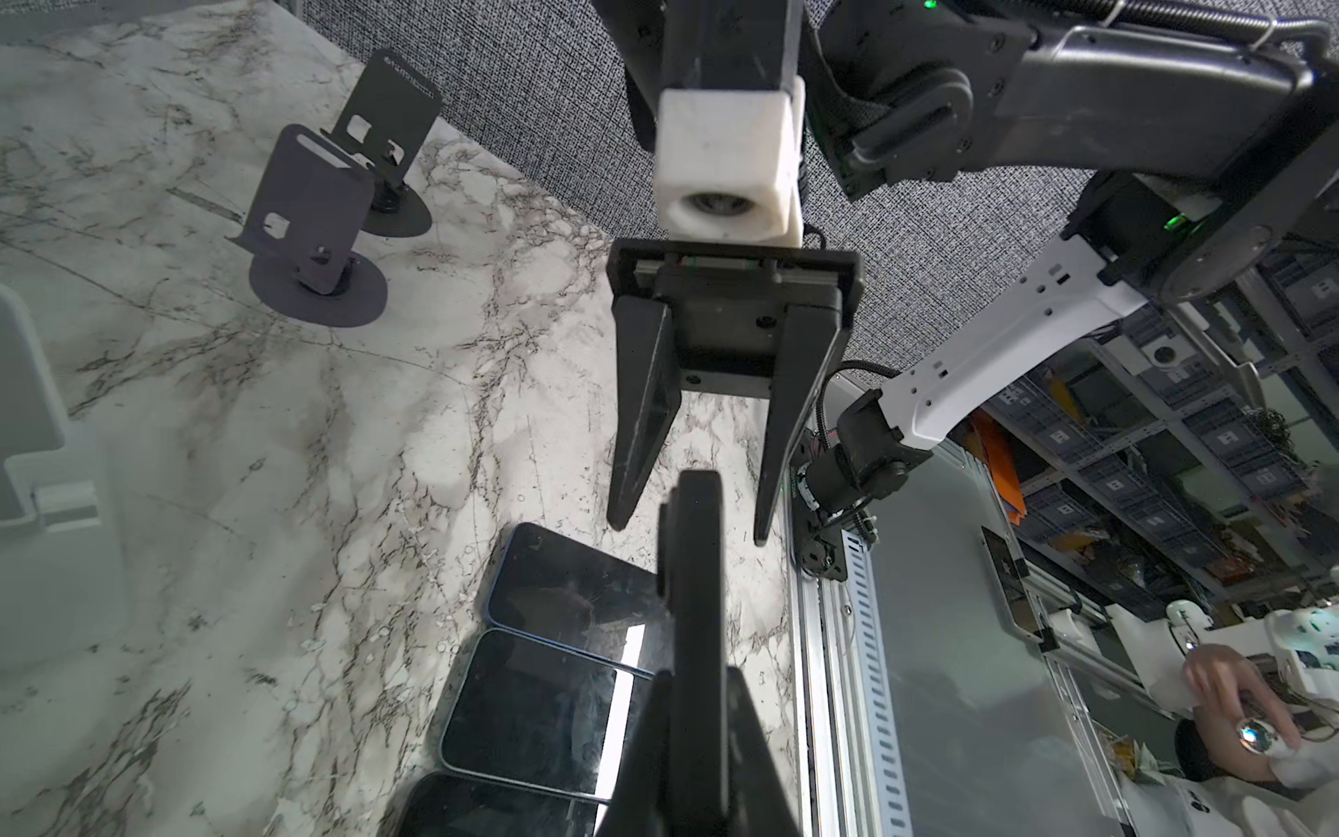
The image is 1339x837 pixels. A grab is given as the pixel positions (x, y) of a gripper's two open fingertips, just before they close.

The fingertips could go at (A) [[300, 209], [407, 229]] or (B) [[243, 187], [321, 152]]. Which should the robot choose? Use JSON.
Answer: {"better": "B", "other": "slips"}

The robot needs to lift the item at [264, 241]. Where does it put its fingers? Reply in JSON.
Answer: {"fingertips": [[262, 159], [377, 229]]}

